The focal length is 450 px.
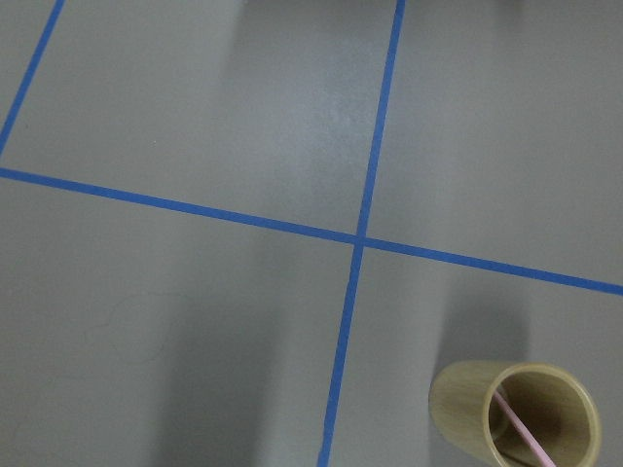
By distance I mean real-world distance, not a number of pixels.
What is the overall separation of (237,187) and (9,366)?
0.279 metres

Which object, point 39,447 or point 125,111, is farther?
point 125,111

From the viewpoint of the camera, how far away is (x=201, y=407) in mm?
423

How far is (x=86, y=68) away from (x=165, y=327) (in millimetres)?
311

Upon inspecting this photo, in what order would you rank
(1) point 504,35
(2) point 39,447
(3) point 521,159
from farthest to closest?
(1) point 504,35 > (3) point 521,159 > (2) point 39,447

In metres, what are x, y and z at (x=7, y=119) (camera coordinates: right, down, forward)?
(-0.336, -0.125, 0.494)

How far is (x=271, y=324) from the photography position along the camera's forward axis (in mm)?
444

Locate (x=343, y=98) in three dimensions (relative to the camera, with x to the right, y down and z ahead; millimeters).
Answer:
(34, -151, 510)

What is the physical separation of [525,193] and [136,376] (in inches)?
17.29

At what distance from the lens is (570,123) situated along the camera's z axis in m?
0.509

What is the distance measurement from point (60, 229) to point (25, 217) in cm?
4.0

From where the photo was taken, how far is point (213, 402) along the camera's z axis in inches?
16.71

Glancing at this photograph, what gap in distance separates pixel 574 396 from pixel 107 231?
0.440m

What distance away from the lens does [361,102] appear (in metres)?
0.509

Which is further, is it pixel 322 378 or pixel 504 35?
pixel 504 35

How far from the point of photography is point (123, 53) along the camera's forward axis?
20.41 inches

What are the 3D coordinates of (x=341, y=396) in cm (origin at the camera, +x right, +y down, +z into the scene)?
(2.7, 15.6, 42.8)

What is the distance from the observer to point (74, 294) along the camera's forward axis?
447 millimetres

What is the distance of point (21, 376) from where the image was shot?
0.426m

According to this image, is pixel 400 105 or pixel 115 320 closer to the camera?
pixel 115 320

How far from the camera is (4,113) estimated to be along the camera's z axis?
495mm

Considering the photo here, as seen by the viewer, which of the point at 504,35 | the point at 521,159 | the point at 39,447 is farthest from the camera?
the point at 504,35

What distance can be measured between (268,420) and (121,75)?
40.6cm
